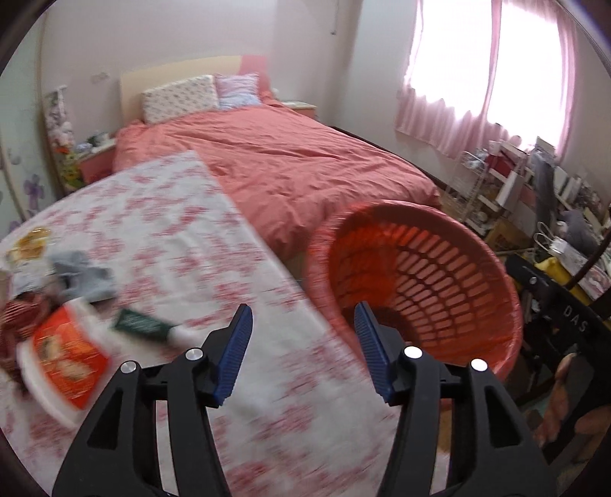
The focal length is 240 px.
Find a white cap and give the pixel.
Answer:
(185, 336)

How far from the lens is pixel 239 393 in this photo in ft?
0.423

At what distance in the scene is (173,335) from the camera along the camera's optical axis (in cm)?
14.1

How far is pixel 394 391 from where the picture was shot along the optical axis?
5.9cm

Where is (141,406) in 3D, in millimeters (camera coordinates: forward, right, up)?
(44, -47, -45)

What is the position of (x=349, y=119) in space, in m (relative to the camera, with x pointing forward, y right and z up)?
(2.769, 0.604, 1.736)

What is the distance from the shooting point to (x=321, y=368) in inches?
5.84

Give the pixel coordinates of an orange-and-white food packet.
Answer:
(67, 361)

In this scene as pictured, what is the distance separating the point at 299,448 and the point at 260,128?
63.31 inches

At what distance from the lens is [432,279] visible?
1.187 ft

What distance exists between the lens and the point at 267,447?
104 mm

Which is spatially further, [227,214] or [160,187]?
[160,187]

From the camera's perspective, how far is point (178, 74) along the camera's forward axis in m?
1.467

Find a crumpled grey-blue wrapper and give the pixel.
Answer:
(82, 277)

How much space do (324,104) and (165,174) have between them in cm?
304.6

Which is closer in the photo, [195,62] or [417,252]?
[417,252]

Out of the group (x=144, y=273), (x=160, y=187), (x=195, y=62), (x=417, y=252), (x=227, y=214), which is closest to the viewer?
(x=144, y=273)

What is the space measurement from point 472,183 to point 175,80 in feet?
9.565

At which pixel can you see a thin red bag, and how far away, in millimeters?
(493, 268), 253 millimeters

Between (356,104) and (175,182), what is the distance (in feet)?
9.872

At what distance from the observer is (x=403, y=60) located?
1785 millimetres
